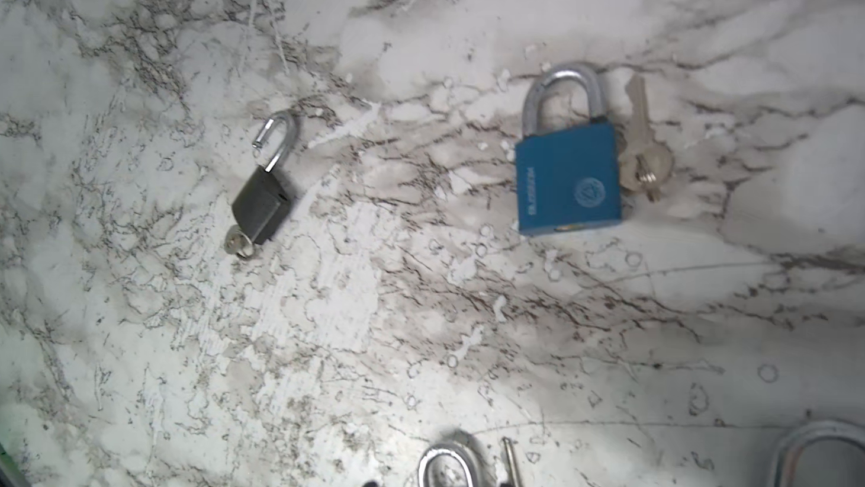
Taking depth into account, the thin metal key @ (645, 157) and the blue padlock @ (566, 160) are 1 in apart.
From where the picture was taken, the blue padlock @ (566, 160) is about 6 in away.
